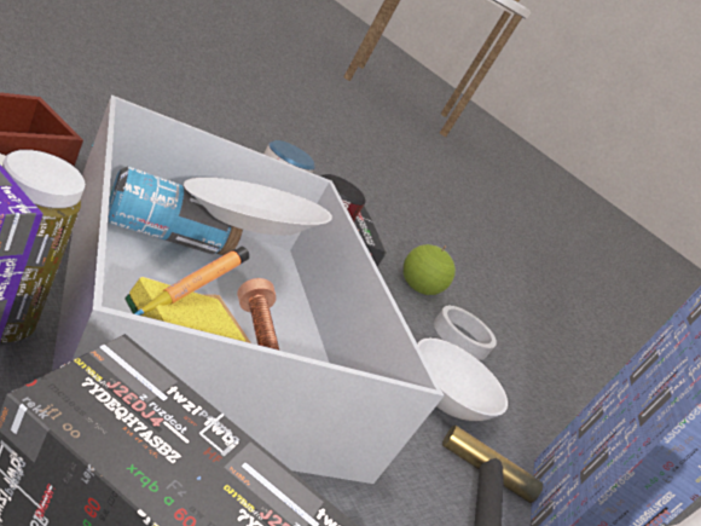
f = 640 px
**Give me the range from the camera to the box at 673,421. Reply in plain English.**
I'd say 553 millimetres.

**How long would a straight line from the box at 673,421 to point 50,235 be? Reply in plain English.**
About 521 millimetres, straight-line.

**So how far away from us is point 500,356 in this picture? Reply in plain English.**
About 991 millimetres from the camera.

